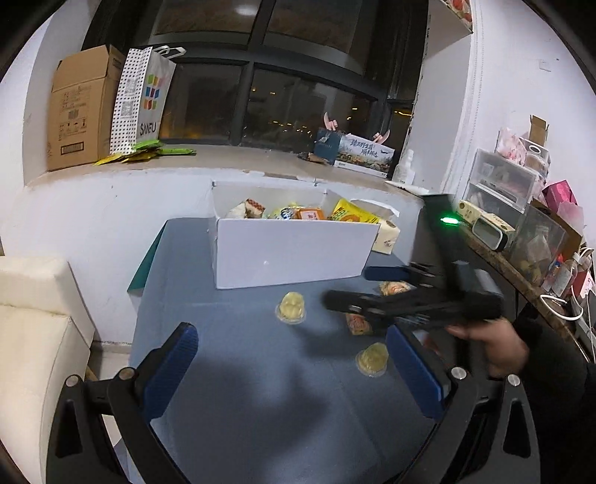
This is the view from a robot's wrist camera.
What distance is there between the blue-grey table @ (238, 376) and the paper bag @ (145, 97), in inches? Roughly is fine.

I get 35 in.

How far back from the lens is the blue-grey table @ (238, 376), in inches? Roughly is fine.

Its depth is about 9 in.

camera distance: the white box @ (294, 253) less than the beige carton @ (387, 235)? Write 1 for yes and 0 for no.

1

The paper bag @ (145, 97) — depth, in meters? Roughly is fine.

Its depth is about 0.52 m.

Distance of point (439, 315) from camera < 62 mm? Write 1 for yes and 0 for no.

0

